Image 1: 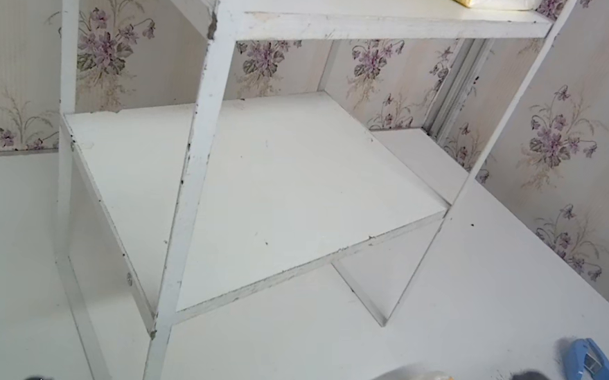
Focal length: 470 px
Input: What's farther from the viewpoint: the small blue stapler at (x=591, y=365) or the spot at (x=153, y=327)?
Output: The small blue stapler at (x=591, y=365) is deeper.
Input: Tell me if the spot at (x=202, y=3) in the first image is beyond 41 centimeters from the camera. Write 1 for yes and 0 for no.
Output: 0
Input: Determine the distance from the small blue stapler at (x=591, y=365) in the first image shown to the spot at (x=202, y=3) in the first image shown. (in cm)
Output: 60.4 centimeters or so.
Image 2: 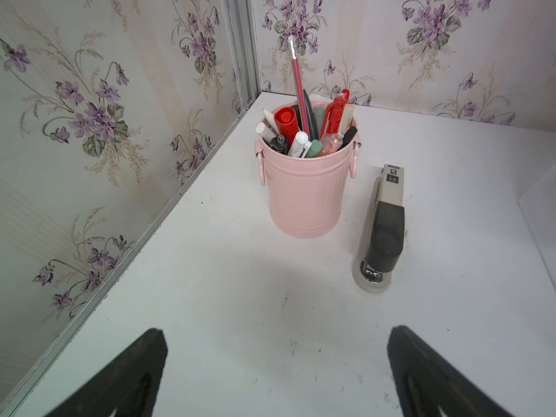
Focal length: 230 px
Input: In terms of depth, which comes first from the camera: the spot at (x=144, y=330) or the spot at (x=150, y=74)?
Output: I'd say the spot at (x=144, y=330).
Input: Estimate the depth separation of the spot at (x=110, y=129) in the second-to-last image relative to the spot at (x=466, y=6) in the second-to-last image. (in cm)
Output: That's about 8.1 centimeters.
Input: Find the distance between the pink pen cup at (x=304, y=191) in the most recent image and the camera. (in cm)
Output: 22.2 centimeters.
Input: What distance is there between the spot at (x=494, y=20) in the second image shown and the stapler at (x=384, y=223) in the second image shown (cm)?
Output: approx 34.7 centimeters
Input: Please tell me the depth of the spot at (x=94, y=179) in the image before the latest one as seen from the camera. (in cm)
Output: Its depth is about 32.6 centimeters.
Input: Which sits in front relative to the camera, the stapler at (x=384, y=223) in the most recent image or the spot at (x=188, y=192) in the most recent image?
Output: The stapler at (x=384, y=223) in the most recent image is nearer the lens.
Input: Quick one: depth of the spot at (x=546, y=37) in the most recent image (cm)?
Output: About 31.9 centimeters.
